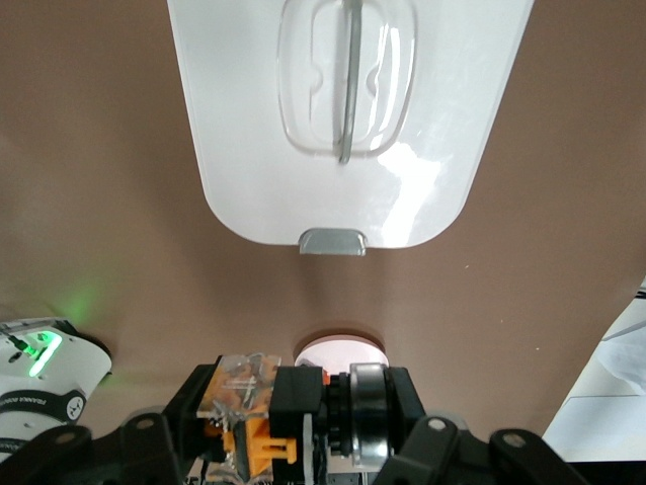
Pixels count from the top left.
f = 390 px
<question>Find the depth of the orange switch at pixel (260,446). In m, please. Leave out the unit.</question>
<answer>0.121</answer>
<question>From this vantage point, how far off is the white lid at pixel (243,152)? In m, please. Leave out the unit.</question>
<answer>0.318</answer>
<question>The point at (631,334) nearer to the lens than the point at (151,420)? Answer yes or no.</question>
<answer>No.</answer>
<question>What is the depth value of the point at (265,341)? In m, please. Leave out the unit.</question>
<answer>0.742</answer>
<question>How far into the scene is the point at (411,263), counting from the camera? In m, please. Leave out the unit.</question>
<answer>0.608</answer>
